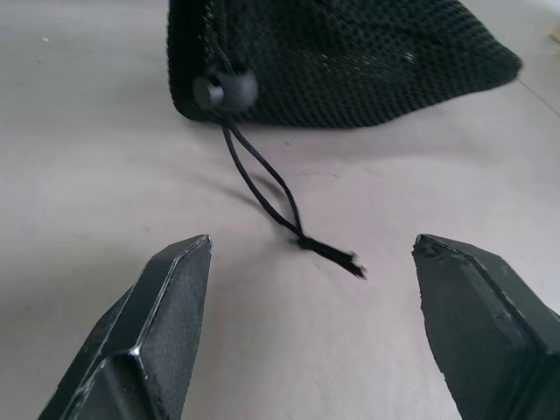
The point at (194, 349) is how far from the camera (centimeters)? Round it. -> 8 cm
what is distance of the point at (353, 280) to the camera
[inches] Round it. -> 5 in
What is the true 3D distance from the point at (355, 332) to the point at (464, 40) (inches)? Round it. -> 5 in
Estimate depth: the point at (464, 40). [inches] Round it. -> 6 in
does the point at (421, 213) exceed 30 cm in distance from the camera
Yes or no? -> no
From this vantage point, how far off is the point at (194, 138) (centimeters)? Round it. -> 15 cm
